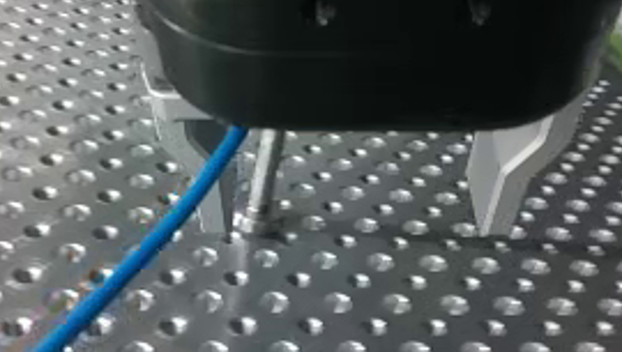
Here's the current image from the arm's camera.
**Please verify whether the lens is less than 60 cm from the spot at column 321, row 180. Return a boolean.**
true

